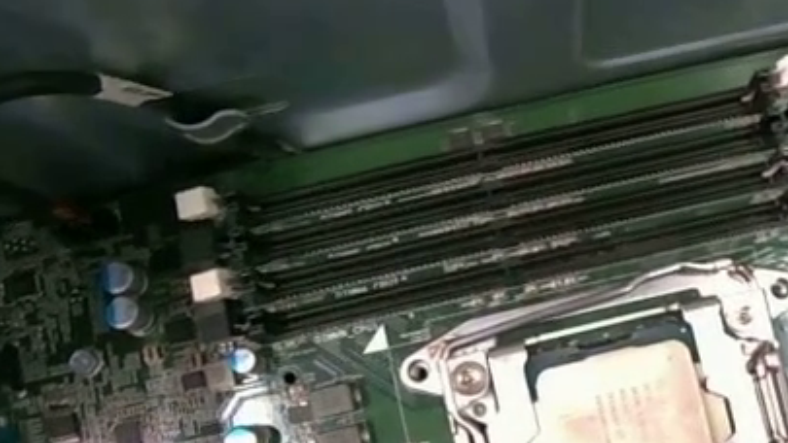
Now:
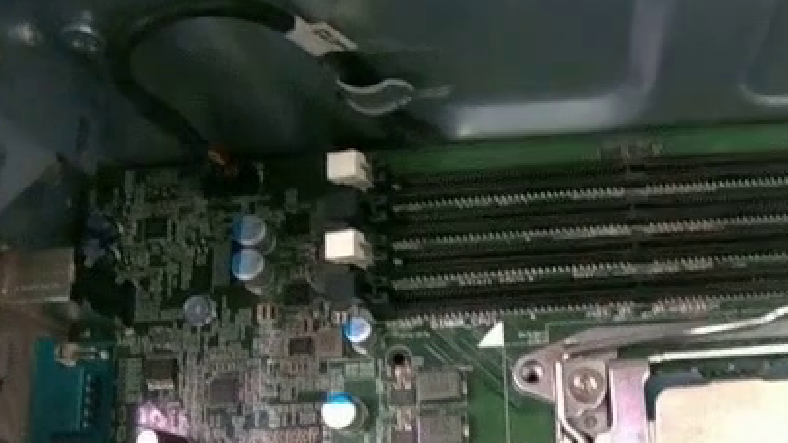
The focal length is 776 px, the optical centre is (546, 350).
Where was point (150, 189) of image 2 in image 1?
[8, 245]
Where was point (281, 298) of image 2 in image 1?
[165, 337]
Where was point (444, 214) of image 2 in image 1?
[307, 228]
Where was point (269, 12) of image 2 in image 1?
[70, 81]
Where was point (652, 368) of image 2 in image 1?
[530, 350]
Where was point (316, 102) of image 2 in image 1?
[152, 139]
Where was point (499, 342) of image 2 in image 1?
[383, 346]
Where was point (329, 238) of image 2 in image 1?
[194, 279]
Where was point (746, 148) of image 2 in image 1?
[594, 113]
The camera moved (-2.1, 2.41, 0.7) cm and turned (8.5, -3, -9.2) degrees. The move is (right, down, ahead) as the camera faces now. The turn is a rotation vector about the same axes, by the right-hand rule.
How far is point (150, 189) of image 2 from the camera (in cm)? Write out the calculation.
Match in image 1: (8, 245)
Lens distortion: too large to triangulate
Depth ≈ 19.9 cm
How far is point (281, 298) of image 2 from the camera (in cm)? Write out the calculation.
Match in image 1: (165, 337)
Lens distortion: small
Without the rotation = (165, 337) rotated by (-8.5, 3, 9.2) degrees = (211, 395)
Parallax in y = 395 - 298 = 97 px
Pixels from centre = 395 - 350 = 45 px
Depth = (focal length * move down - pixels from centre * move ahead) / parallax = (776 * 2.41 - 45 * 0.7) / 97 = (1870.16 - 31.5) / 97 = 1838.66 / 97 = 19.0 cm
